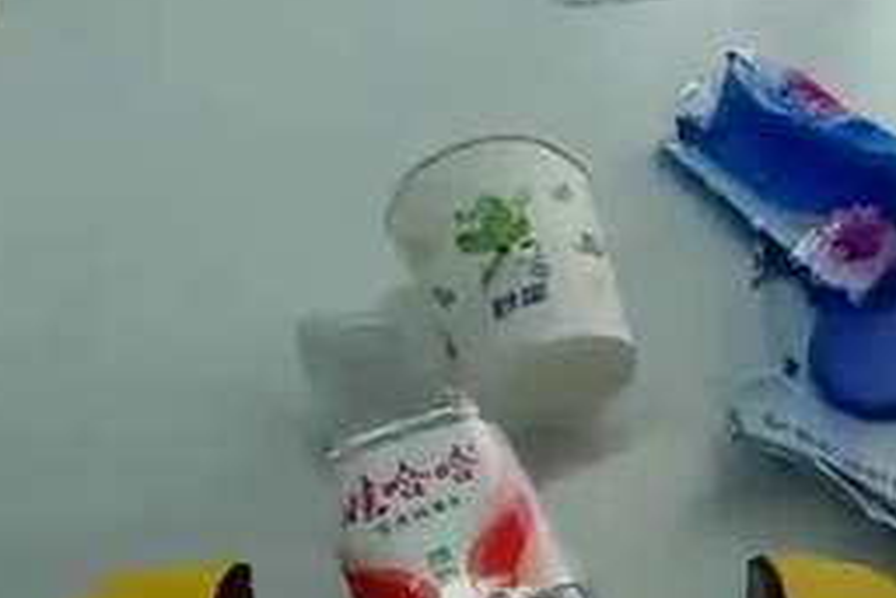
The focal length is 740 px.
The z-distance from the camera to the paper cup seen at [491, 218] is 22.4 centimetres.
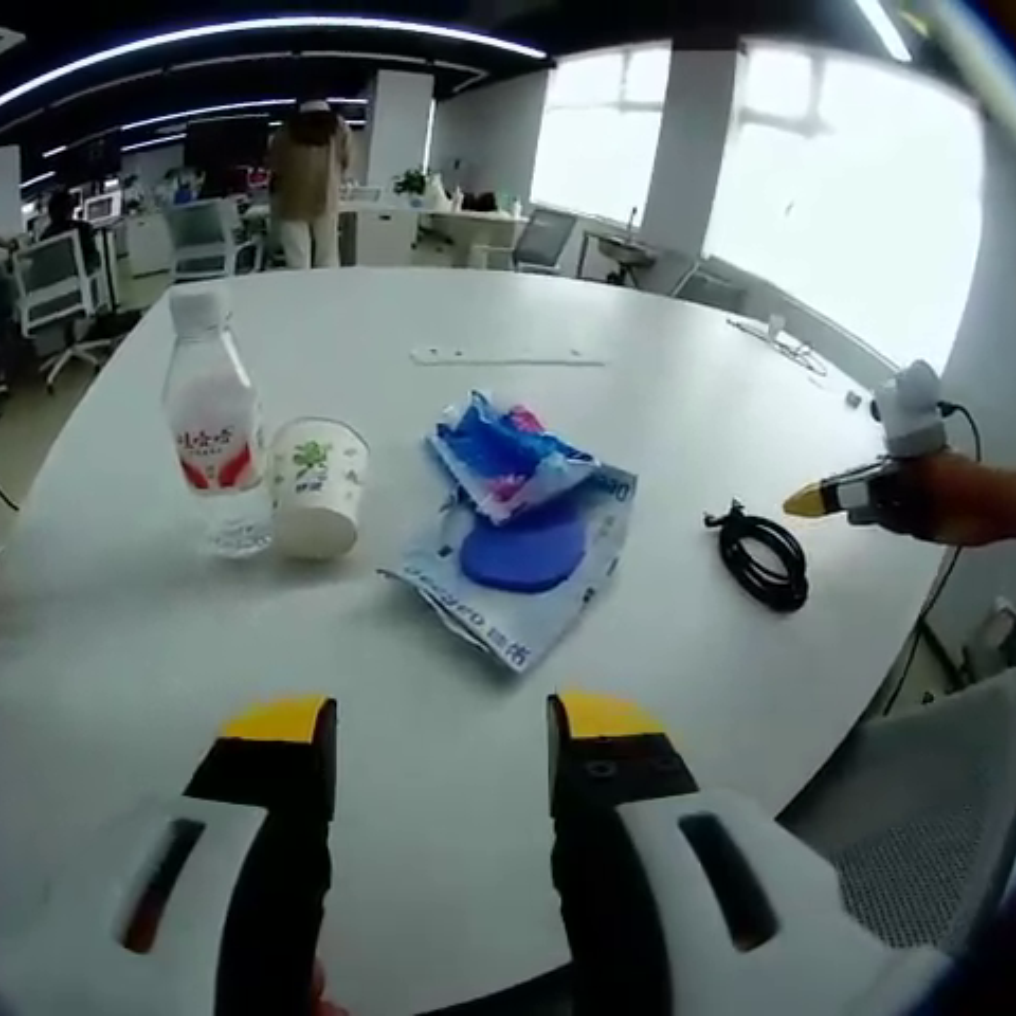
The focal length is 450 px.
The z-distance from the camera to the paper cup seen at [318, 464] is 27.1 centimetres.
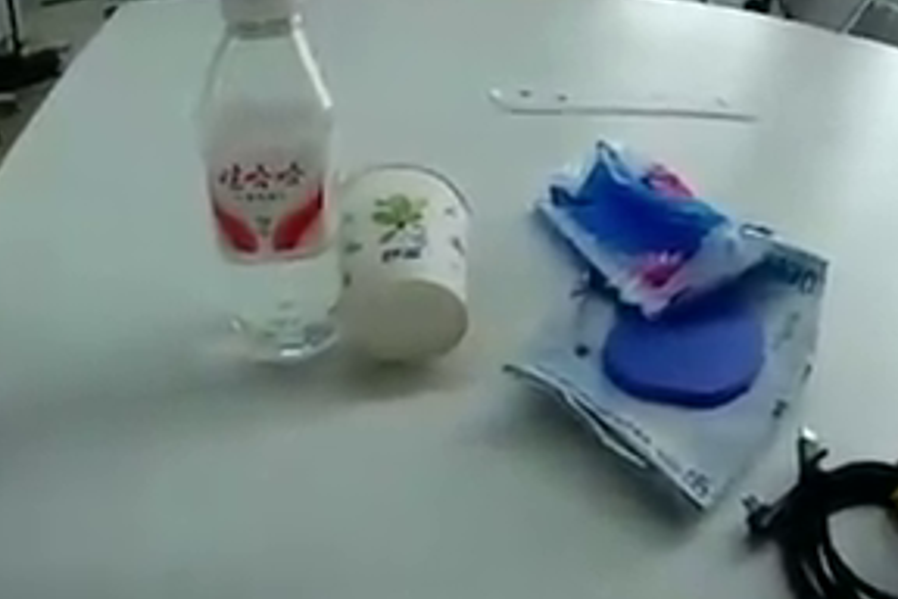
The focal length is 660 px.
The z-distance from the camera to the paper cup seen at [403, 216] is 29.1 centimetres.
